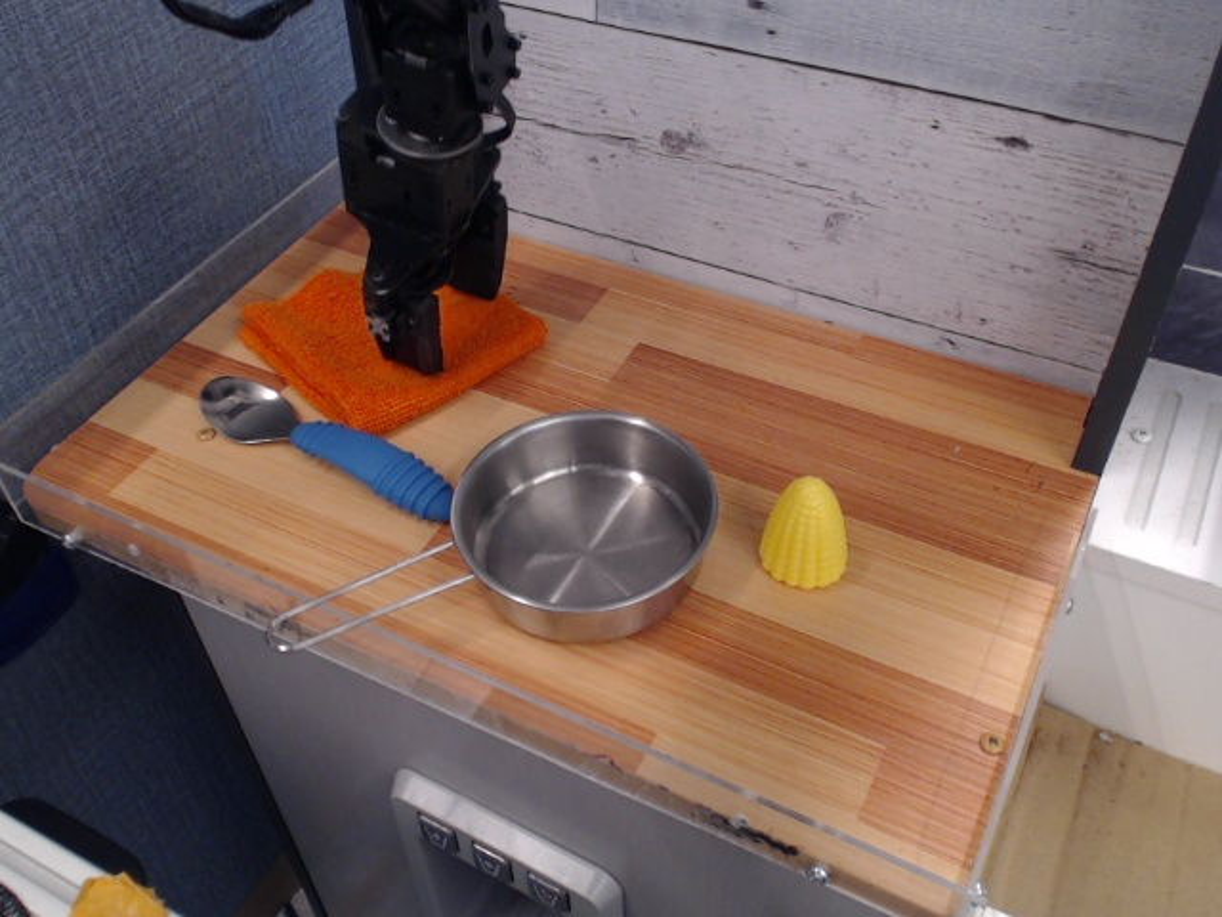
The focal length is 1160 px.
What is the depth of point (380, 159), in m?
0.456
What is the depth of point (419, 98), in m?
0.430
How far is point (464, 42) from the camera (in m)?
0.404
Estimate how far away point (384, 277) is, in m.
0.458
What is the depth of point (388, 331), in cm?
47.4
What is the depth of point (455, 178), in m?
0.463
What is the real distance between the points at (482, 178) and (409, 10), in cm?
11.8
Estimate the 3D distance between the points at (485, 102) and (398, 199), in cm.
5.8
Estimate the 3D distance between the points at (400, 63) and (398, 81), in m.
0.008
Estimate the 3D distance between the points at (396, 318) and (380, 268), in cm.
2.3
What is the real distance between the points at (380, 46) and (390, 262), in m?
0.081
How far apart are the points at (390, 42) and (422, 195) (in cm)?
6.2
